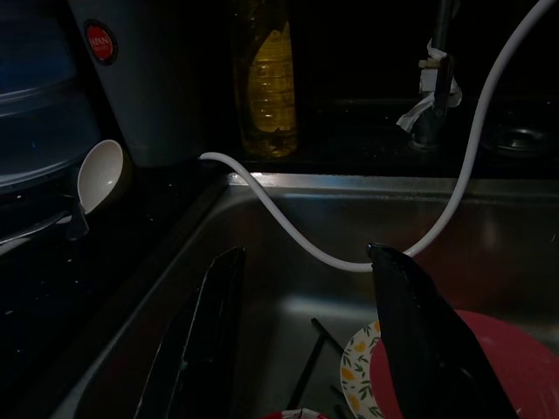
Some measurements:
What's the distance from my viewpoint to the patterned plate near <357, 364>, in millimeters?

440 mm

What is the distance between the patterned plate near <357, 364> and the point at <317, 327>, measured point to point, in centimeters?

7.4 cm

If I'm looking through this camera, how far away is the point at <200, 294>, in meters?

0.081 m

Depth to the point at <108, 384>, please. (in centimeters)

26.2 cm

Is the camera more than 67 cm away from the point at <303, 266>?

No

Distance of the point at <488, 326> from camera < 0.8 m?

Yes

